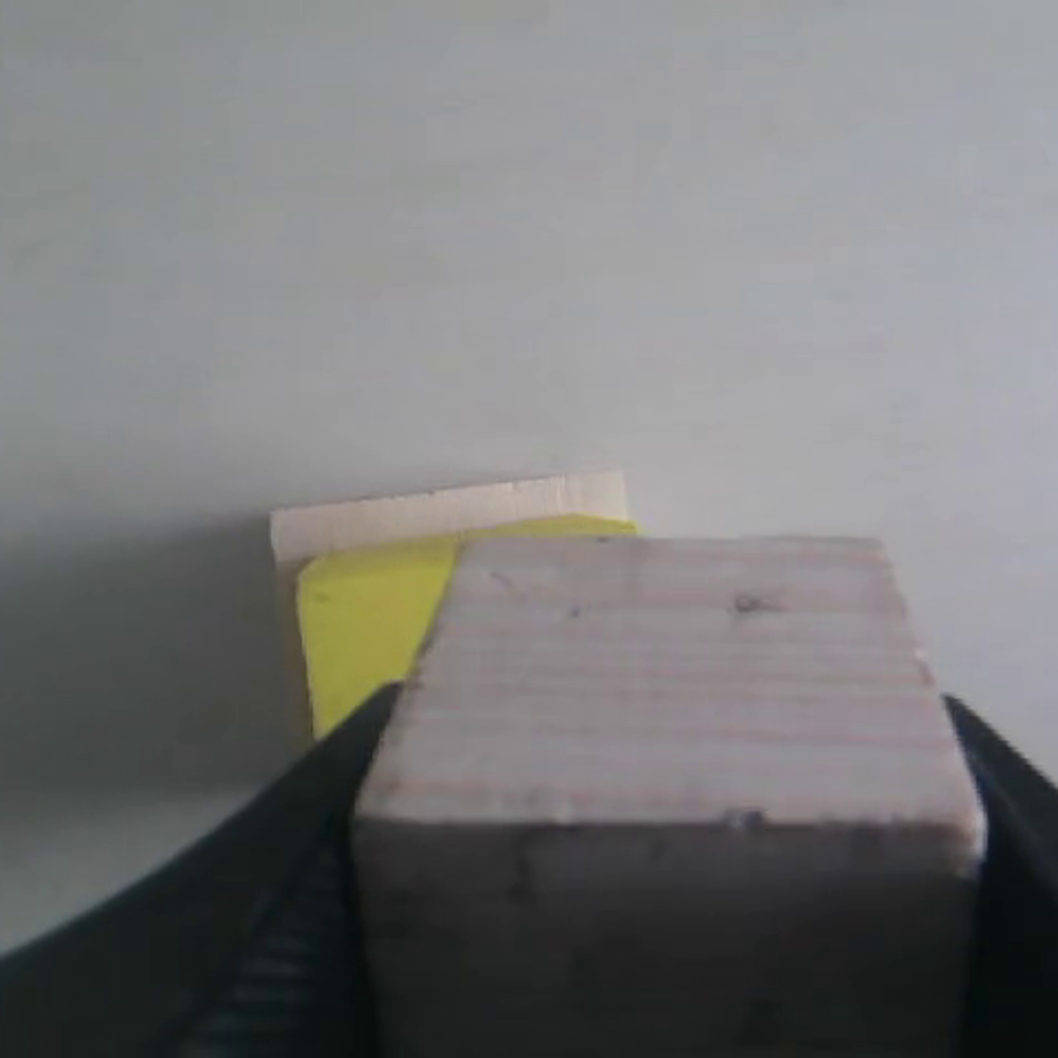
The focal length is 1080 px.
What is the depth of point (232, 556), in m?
0.31
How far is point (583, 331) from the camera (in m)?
0.33
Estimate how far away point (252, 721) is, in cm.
30.7
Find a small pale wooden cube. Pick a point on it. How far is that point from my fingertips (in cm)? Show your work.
Where the fingertips would meet: pixel (683, 769), depth ≈ 12.0 cm
Small pale wooden cube: pixel (668, 816), depth ≈ 8.0 cm
Forward = object depth − fingertip depth = 8.0 − 12.0 = -4.0 cm
Right of the fingertips ≈ -0.2 cm
Down from the fingertips ≈ -0.7 cm
Straight-line distance = √(forward² + right² + down²) = √((-4.0)² + (-0.2)² + (-0.7)²) = 4.1 cm
